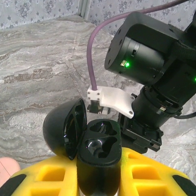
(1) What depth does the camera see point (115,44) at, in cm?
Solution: approximately 18.1 cm
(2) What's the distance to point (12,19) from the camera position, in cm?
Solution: approximately 52.0 cm
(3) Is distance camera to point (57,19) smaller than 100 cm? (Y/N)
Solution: Y
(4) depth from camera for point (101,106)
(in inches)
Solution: approximately 9.4 in
